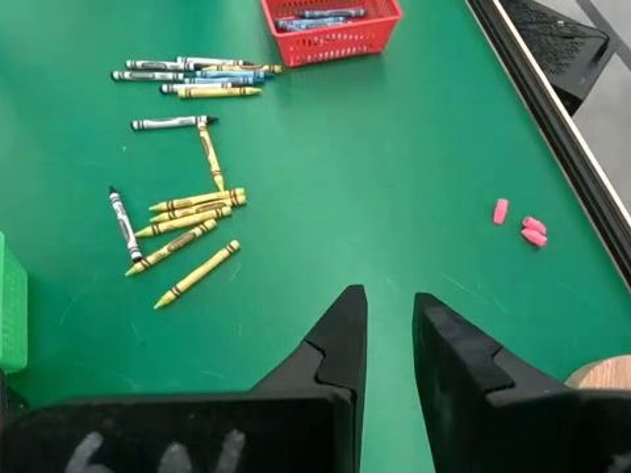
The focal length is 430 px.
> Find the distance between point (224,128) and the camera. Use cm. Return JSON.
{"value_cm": 47.8}
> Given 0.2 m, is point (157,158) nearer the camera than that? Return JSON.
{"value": false}
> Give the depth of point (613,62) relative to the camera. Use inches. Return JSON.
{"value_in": 69.1}
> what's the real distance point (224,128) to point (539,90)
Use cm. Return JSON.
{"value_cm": 37.1}
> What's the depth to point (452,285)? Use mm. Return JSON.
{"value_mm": 393}
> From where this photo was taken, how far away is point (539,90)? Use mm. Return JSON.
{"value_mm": 482}
